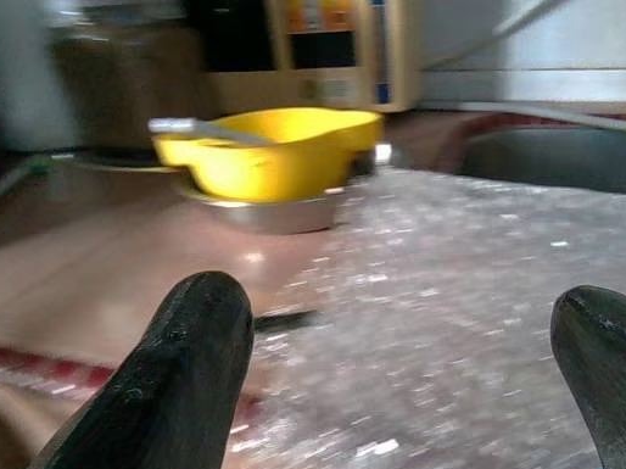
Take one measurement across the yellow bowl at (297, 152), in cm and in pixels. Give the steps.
Real size ≈ 13.9 cm
Endpoints: (165, 165), (373, 146)
Size in the image = √((373 - 165)² + (165 - 146)²) = 209 px
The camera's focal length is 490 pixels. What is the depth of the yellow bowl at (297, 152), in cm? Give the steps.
Distance from the camera = focal length × real size / size in the image = 490 × 13.9 / 209 = 32.6 cm
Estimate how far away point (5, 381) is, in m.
0.23
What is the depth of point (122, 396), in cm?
6.4
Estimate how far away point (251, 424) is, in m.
0.17
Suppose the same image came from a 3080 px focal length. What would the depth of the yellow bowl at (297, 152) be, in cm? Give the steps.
Distance from the camera = focal length × real size / size in the image = 3080 × 13.9 / 209 = 204.8 cm
